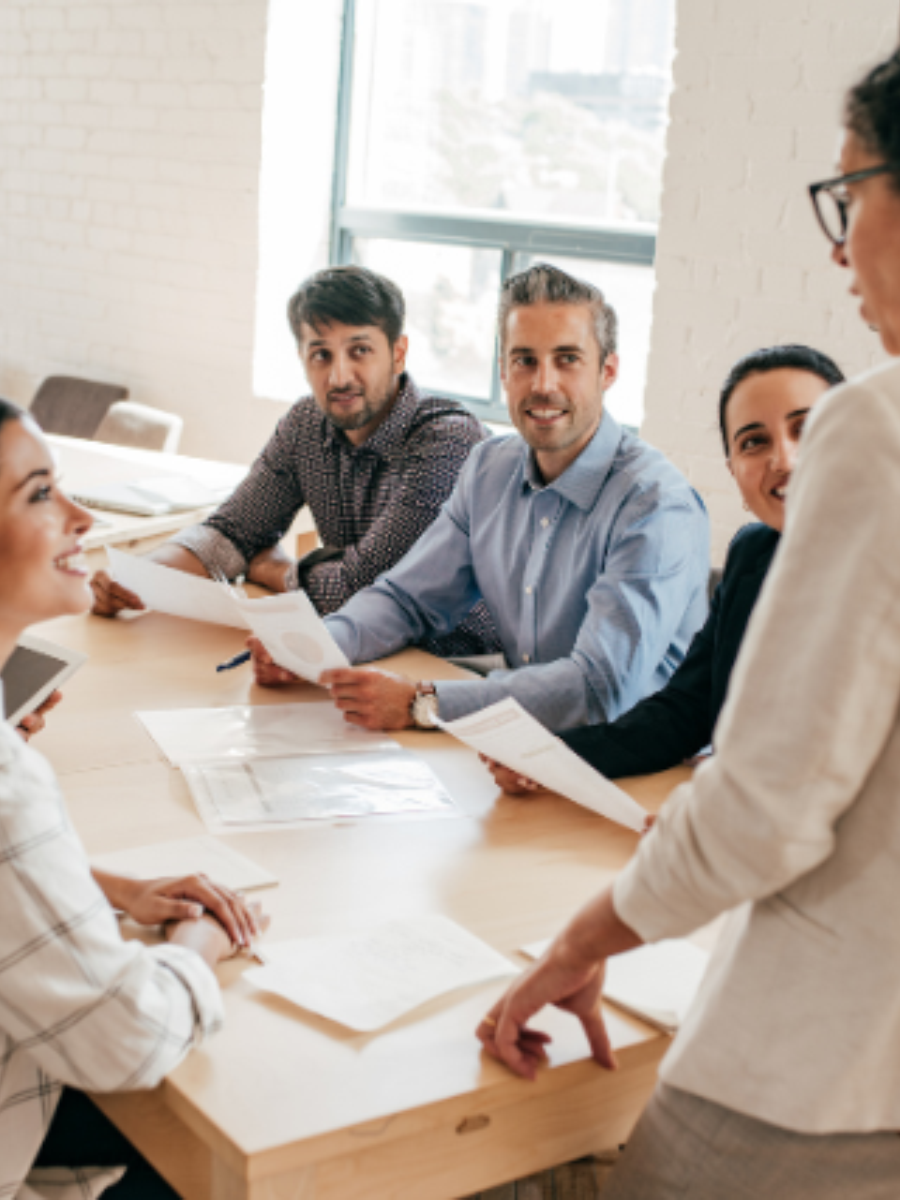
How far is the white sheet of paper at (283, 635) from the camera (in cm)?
202.1
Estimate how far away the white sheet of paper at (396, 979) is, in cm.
125.4
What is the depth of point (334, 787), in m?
1.697
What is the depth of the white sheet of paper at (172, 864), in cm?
146.1
